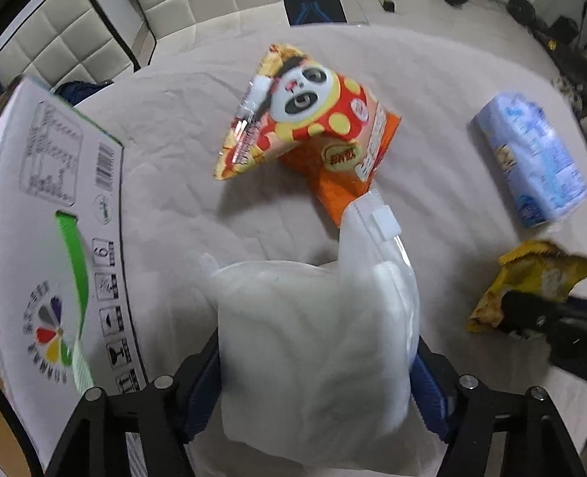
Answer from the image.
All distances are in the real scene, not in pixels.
Compute the norm of the vector from the spot at pixel (383, 390) to the spot at pixel (427, 303). Roughly is fine. Reply in plain English.
Straight-line distance, the spot at pixel (383, 390) to the spot at pixel (427, 303): 3 inches.
camera to the spot at pixel (383, 390) distance pls
Roughly is fine. Reply in plain English.
The spot at pixel (383, 390) appears at a camera distance of 3 inches.
Distance of the spot at pixel (296, 385) from the lens? Roughly is fine. Reply in plain English.
From the lens, the spot at pixel (296, 385) is about 3 inches away.
Camera-wise, the spot at pixel (427, 303) or the spot at pixel (298, 275), which is closer? Reply in plain English.
Of the spot at pixel (427, 303) and the spot at pixel (298, 275), the lower depth value goes to the spot at pixel (298, 275).
Which one is closer to the lens, the spot at pixel (186, 398) or the spot at pixel (165, 324), in this image? Reply in plain English.
The nearer to the camera, of the spot at pixel (186, 398) and the spot at pixel (165, 324), is the spot at pixel (186, 398).
How much is the distance from the spot at pixel (165, 324) to the spot at pixel (431, 207)? Roughly is fine. Reply in plain English.
The real-world distance between the spot at pixel (165, 324) and the spot at pixel (431, 207) is approximately 7 inches.
